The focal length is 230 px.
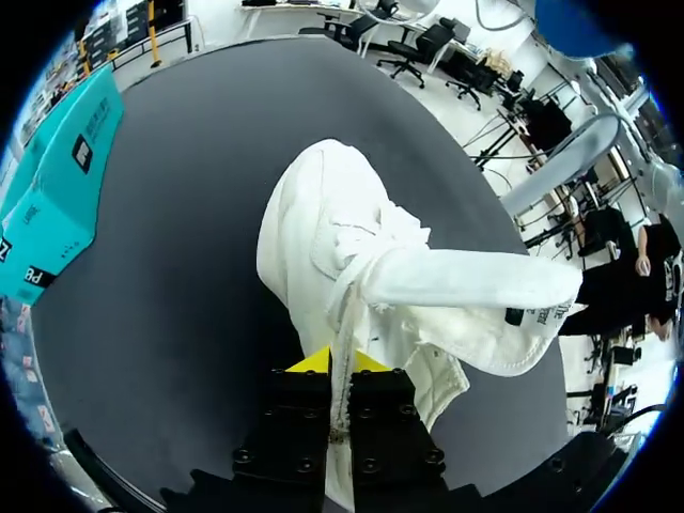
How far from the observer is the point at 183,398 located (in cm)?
16.0

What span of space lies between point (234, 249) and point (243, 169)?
114 millimetres

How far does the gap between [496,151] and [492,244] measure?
3.834ft

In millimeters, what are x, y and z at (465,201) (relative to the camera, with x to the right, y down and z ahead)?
(216, -104, 335)

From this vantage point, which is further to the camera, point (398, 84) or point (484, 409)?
point (398, 84)

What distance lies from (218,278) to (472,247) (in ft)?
1.132

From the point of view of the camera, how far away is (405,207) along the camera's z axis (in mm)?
295

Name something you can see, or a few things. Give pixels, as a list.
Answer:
- shoe (322, 236)

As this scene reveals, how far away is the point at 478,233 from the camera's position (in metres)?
0.318

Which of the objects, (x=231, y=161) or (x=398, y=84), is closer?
(x=231, y=161)

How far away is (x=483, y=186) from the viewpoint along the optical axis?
14.51 inches

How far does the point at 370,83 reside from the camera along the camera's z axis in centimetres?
40.8

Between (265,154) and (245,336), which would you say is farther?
(265,154)

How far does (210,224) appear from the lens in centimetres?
22.7

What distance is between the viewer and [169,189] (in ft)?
0.742

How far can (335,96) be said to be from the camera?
0.355m

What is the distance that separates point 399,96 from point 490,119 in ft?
11.596

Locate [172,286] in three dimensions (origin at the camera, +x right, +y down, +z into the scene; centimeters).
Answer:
(-18.1, 2.7, 19.5)
